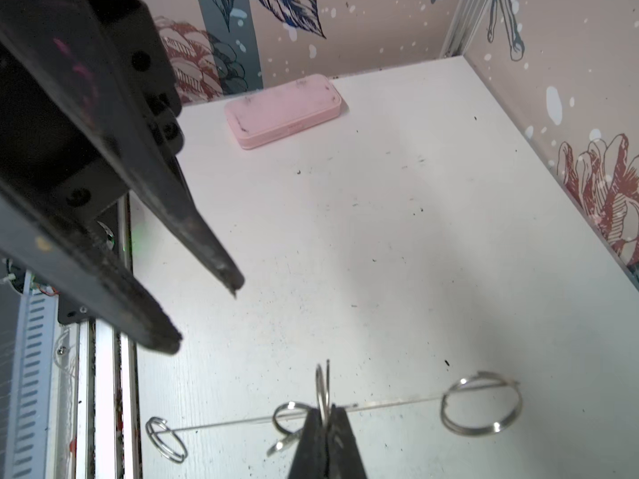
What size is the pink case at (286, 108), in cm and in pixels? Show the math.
Real span ≈ 20.5 cm
Opposite edges: (230, 128), (336, 91)
Span in pixels = sqrt((336 - 230)^2 + (128 - 91)^2) = 112 px
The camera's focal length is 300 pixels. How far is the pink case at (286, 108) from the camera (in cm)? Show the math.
Depth = focal length * real span / span in pixels = 300 * 20.5 / 112 = 54.9 cm
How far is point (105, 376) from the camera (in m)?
0.37
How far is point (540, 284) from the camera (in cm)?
45.0
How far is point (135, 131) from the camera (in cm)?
7.4
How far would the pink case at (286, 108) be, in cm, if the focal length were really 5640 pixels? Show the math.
Depth = focal length * real span / span in pixels = 5640 * 20.5 / 112 = 1032.3 cm
